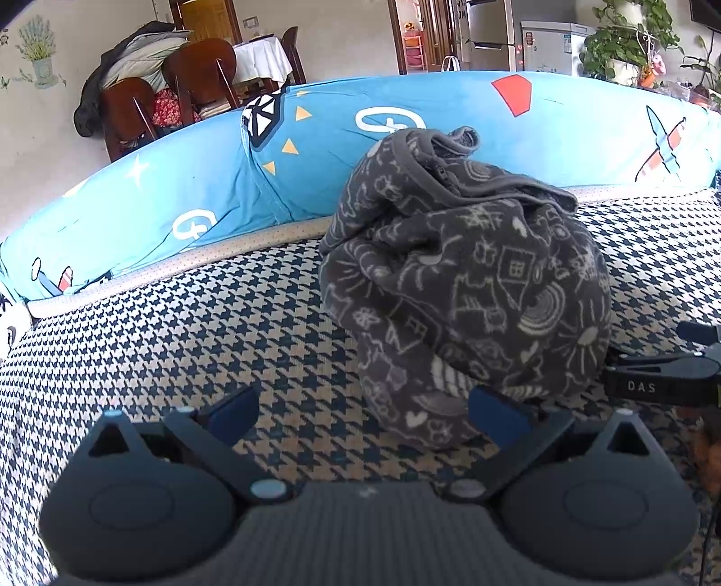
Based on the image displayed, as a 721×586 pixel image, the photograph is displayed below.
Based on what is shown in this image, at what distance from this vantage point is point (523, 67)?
5.010 feet

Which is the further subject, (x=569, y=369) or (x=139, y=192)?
(x=139, y=192)

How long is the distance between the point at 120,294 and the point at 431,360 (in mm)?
465

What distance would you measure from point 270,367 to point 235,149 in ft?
0.901

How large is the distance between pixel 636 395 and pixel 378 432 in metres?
0.181

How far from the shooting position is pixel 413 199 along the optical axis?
0.190 metres

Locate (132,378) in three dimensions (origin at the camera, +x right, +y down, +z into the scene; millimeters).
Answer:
(-257, 73, 296)

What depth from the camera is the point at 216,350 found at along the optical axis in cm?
30.1

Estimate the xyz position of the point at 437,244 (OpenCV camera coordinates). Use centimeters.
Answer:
(3.9, -3.7, 18.3)

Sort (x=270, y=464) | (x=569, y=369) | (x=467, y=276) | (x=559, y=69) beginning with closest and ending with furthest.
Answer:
(x=467, y=276)
(x=569, y=369)
(x=270, y=464)
(x=559, y=69)

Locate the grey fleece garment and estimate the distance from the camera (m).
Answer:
(464,288), 0.162 m

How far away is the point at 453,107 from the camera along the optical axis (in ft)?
1.134

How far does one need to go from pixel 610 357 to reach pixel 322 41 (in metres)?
4.006

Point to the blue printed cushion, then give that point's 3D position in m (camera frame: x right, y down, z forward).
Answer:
(316, 148), at (-0.062, -0.195, 0.368)

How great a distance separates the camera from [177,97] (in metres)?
1.143

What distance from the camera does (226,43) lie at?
101.7cm

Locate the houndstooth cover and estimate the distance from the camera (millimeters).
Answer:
(158, 324), 341 millimeters

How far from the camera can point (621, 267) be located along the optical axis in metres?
0.286

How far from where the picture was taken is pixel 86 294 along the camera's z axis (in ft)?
1.348

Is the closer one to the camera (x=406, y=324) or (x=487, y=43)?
(x=406, y=324)
